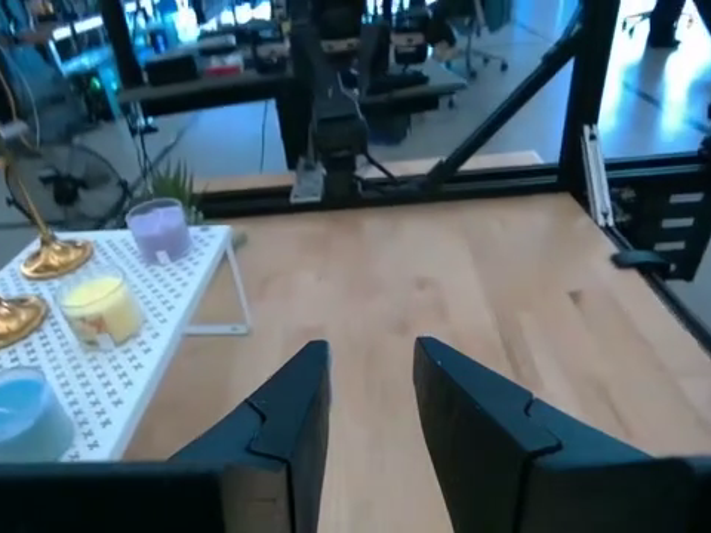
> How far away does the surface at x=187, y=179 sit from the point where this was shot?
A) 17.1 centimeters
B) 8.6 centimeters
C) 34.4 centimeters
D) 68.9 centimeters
D
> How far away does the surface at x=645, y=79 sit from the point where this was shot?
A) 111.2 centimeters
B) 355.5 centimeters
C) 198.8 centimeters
B
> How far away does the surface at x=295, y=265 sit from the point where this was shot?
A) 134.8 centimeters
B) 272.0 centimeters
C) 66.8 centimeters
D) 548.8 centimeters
C
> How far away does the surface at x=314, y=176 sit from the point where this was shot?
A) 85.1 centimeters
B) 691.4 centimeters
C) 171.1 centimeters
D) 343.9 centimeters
A
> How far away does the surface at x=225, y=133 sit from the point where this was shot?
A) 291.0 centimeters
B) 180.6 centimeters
A
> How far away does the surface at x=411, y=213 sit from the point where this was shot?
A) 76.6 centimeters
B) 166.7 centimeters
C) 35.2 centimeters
A
